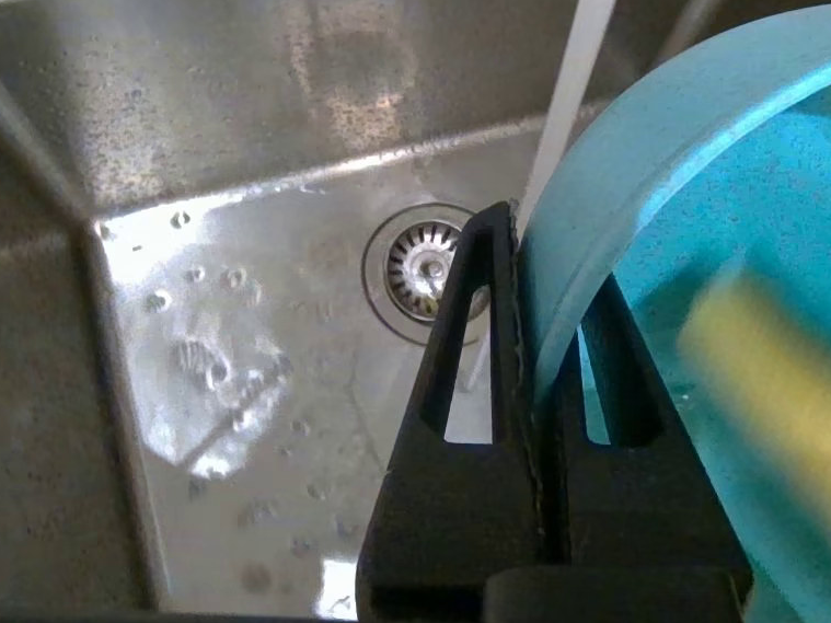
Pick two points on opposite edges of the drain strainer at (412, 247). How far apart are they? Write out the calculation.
Real size ~ 9.8 cm
Endpoints: (386, 325), (427, 204)
Size in the image = sqrt((427 - 386)**2 + (325 - 204)**2) = 128 px
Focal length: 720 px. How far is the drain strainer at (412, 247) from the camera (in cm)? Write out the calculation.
Distance from the camera = focal length * real size / size in the image = 720 * 9.8 / 128 = 55.1 cm
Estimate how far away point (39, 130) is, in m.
0.417
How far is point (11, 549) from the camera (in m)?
0.277
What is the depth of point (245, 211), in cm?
52.3
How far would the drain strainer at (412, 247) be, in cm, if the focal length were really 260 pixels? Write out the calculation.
Distance from the camera = focal length * real size / size in the image = 260 * 9.8 / 128 = 19.9 cm
